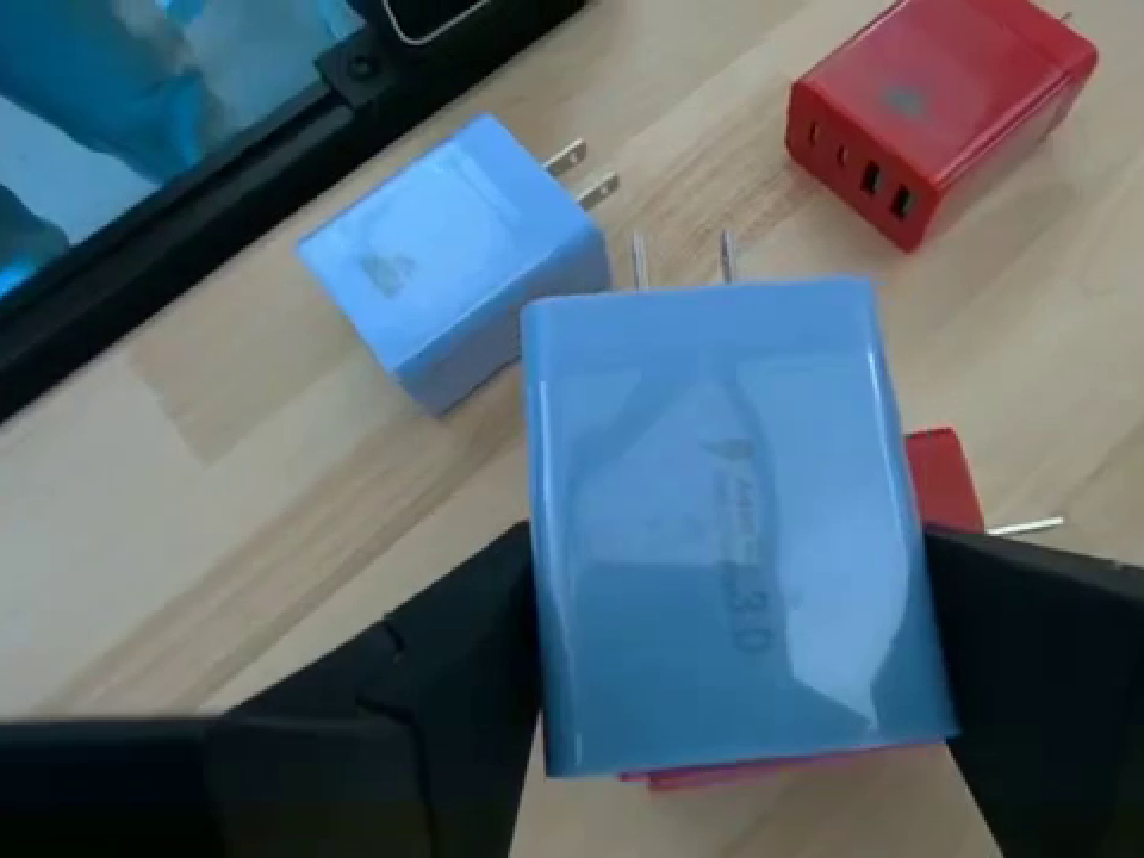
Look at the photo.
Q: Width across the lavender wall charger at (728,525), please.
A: 4.2 centimeters
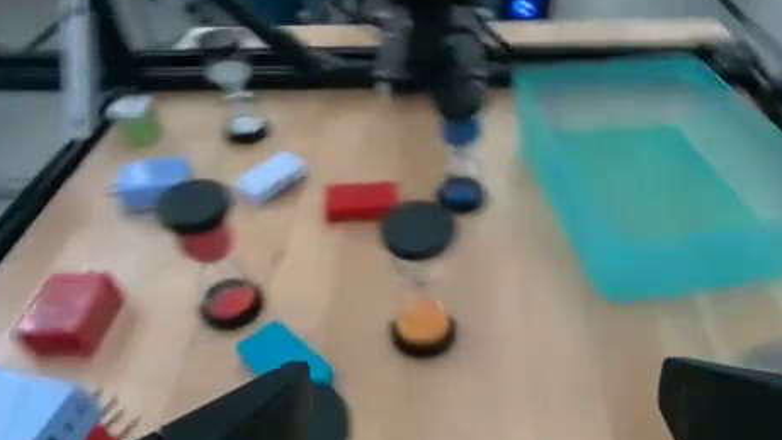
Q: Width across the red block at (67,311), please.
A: 5.5 centimeters
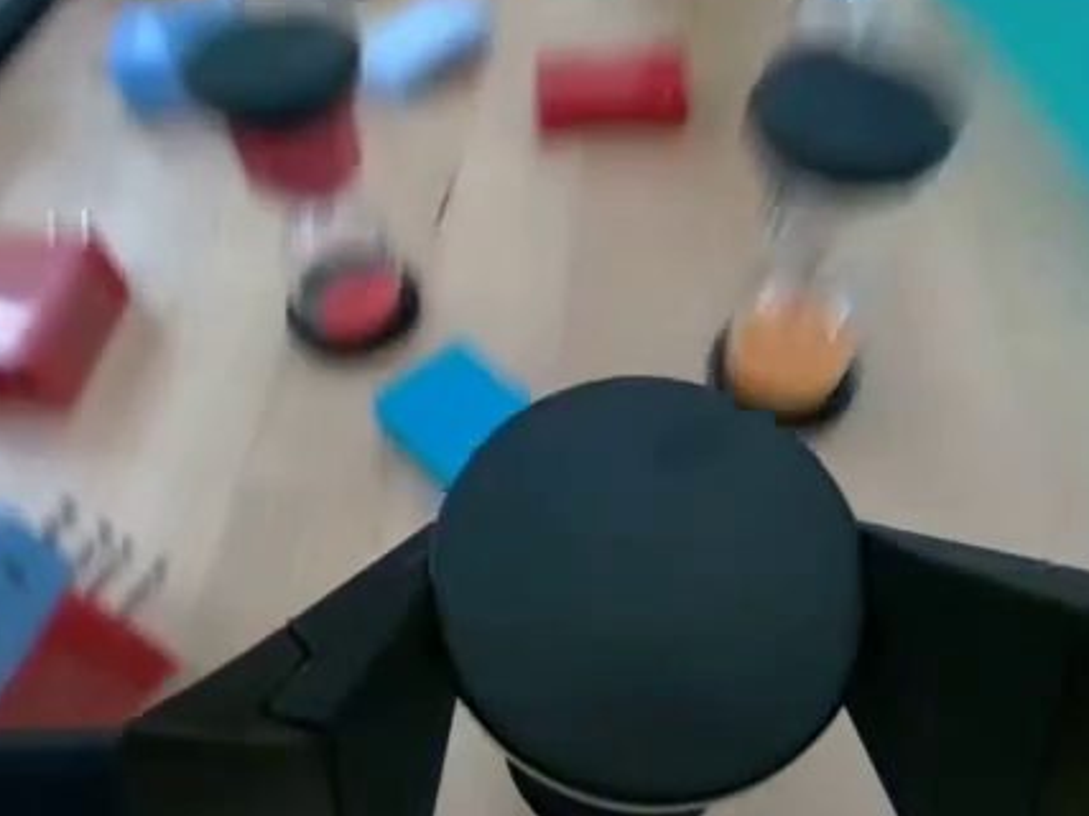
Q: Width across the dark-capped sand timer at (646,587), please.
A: 4.6 centimeters
